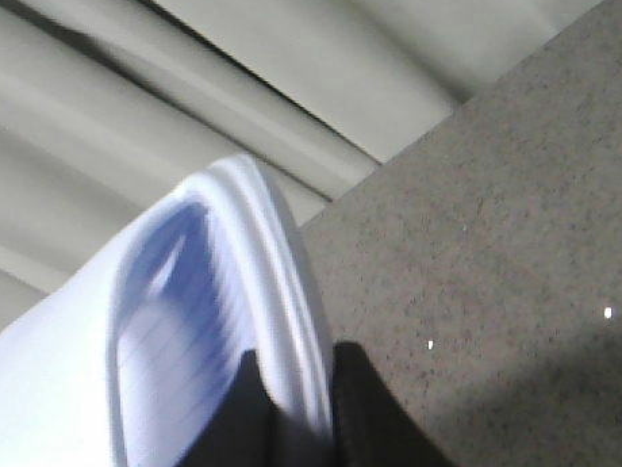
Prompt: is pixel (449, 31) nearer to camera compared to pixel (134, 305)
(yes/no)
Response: no

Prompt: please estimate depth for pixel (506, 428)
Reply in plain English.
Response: Looks like 387 millimetres.

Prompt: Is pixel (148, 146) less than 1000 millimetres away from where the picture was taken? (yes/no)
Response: yes

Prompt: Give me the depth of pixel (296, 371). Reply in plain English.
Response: 99 millimetres.

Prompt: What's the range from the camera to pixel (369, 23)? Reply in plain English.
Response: I'd say 559 millimetres.

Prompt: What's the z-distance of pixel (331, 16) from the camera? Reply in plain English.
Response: Somewhere near 545 millimetres.

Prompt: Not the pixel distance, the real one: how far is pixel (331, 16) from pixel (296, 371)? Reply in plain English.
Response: Approximately 490 millimetres.

